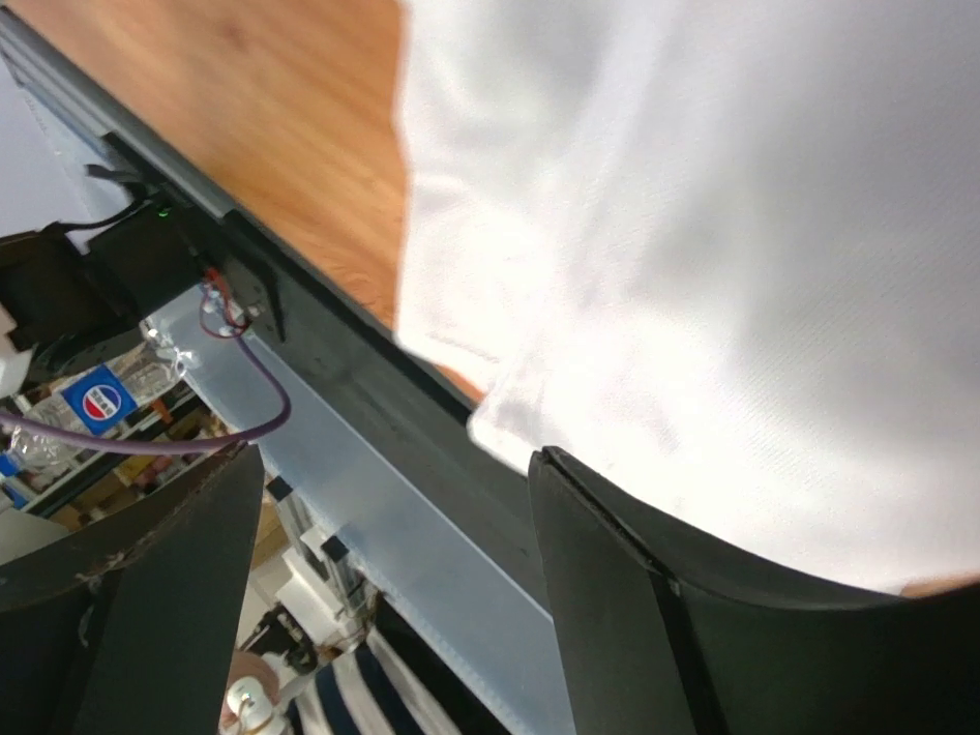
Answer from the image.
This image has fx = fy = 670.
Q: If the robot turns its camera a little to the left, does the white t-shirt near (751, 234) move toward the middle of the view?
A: no
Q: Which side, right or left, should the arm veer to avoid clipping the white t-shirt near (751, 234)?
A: left
